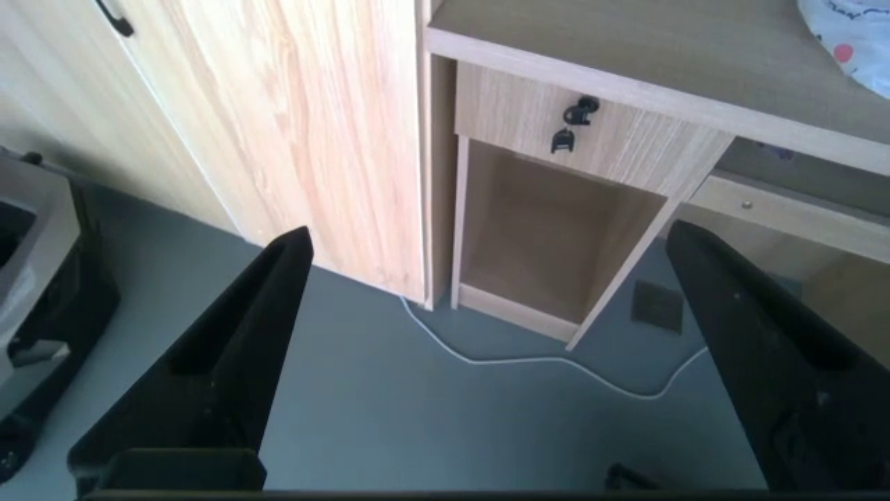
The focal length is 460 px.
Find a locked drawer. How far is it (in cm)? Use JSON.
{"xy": [637, 148], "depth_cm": 48.7}
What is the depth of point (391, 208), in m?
0.71
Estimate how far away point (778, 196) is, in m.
0.48
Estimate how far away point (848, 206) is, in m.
0.48
